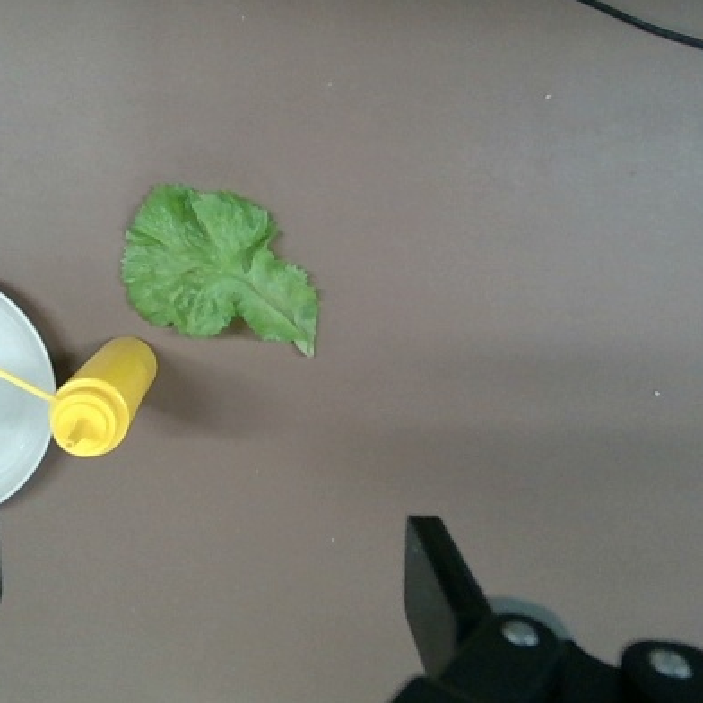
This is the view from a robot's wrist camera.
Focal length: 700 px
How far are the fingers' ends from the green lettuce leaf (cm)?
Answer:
37.8
